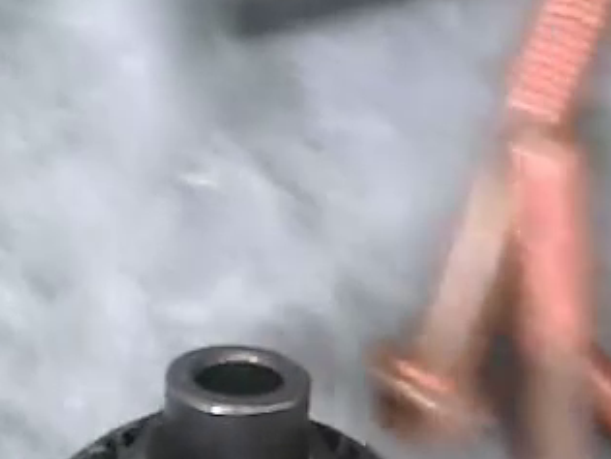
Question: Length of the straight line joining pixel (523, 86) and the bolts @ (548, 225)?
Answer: 0.020 metres

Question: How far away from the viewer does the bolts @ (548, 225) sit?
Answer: 0.120 metres

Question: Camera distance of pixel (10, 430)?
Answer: 0.139 metres

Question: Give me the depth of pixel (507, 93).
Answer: 0.127 metres

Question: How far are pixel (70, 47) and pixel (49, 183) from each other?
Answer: 0.020 metres

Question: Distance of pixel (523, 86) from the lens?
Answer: 0.124 metres

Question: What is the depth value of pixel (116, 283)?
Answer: 0.133 metres

